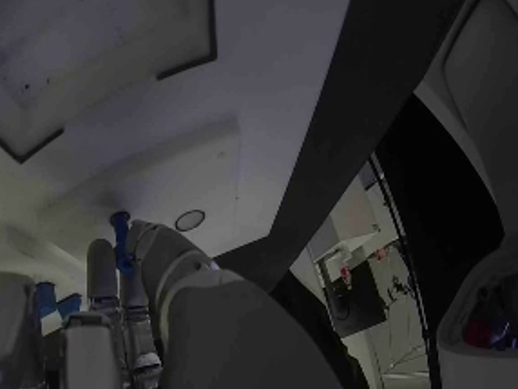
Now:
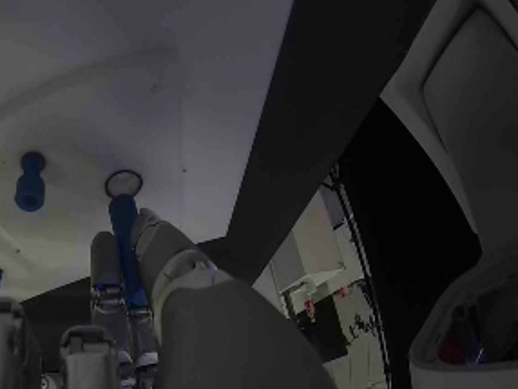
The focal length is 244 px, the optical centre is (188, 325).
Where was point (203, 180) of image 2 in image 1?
[252, 202]
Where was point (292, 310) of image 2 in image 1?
[328, 278]
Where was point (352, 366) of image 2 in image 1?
[391, 331]
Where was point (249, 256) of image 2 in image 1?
[288, 245]
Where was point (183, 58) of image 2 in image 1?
[241, 127]
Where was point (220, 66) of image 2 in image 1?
[269, 125]
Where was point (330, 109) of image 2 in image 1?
[359, 130]
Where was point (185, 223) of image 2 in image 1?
[234, 233]
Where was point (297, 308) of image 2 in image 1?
[333, 276]
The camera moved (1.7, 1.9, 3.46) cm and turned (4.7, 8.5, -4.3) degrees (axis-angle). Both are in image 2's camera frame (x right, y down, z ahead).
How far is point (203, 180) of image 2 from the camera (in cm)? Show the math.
Same point in image 1: (252, 202)
Lens distortion: too large to triangulate
Depth by eye ≈ 14.9 cm
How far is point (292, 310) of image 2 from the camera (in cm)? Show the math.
Same point in image 1: (328, 278)
Lens distortion: too large to triangulate
Depth by eye ≈ 156.1 cm
